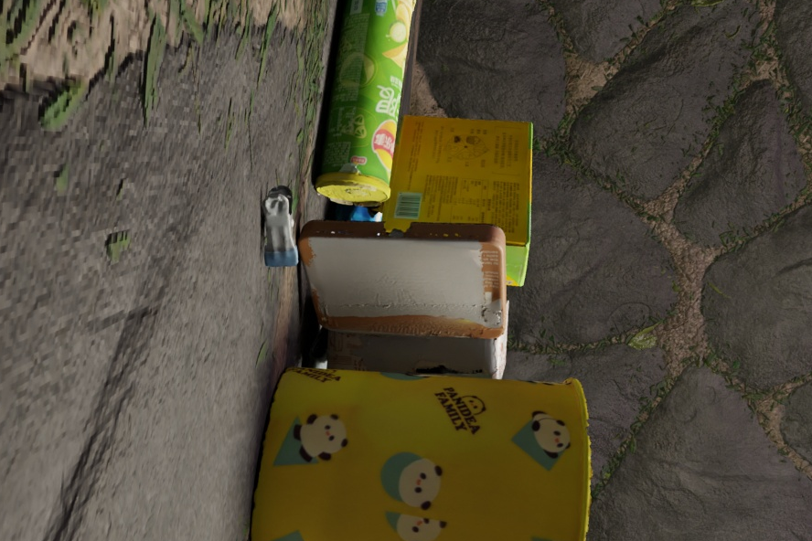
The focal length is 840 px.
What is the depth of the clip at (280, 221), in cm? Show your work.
Opposite edges: (273, 187), (282, 267)
Actual size ≈ 5.5 cm
Size in the image = √((282 - 273)² + (267 - 187)²) = 81 px
Distance = focal length × actual size / size in the image = 840 × 5.5 / 81 = 57.0 cm
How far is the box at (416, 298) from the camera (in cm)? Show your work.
Opposite edges: (311, 298), (506, 298)
Actual size ≈ 18.8 cm
Size in the image = 506 - 311 = 195 px
Distance = focal length × actual size / size in the image = 840 × 18.8 / 195 = 81.0 cm
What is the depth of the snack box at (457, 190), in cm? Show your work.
Opposite edges: (508, 121), (508, 285)
Actual size ≈ 18.6 cm
Size in the image = 285 - 121 = 164 px
Distance = focal length × actual size / size in the image = 840 × 18.6 / 164 = 95.3 cm
